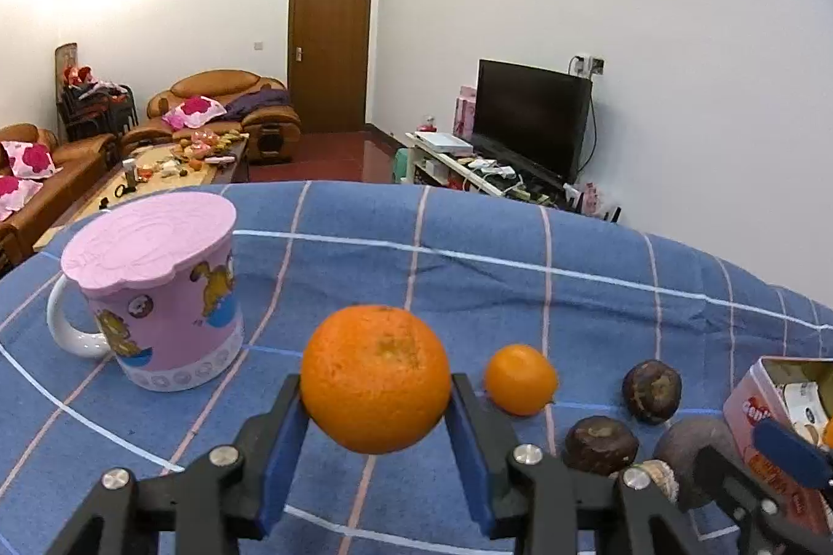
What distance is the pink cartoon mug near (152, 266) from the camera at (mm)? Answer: Approximately 143 millimeters
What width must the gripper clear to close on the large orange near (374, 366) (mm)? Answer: Approximately 42 millimeters
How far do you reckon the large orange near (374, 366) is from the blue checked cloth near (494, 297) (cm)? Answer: Approximately 15.6 centimeters
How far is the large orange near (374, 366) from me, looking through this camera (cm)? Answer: Approximately 9.7 centimeters
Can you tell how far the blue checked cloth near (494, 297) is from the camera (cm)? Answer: Approximately 23.3 centimeters
